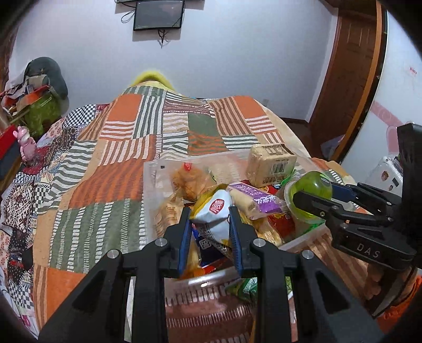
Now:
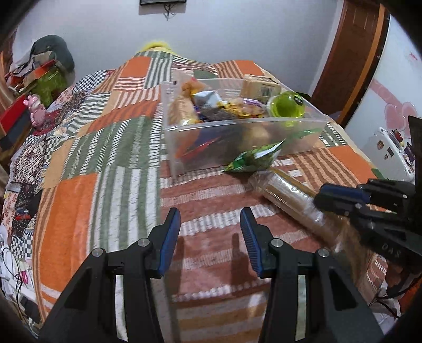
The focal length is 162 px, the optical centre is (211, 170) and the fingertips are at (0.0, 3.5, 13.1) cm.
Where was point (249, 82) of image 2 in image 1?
[259, 160]
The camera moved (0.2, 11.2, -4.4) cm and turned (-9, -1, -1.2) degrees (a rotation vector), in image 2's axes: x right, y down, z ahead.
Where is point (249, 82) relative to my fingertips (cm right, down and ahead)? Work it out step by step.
Same point in image 1: (259, 160)
Lens distortion: too large to triangulate
Estimated depth ≈ 25.4 cm
Right of the camera ≈ 6.9 cm
Down from the camera ≈ -15.7 cm
Offset = (right, down, depth) − fingertips = (6.9, -15.7, 25.4) − (0.0, 3.5, 13.1) = (6.9, -19.2, 12.3) cm
If I closed now, would that point be between the fingertips? no
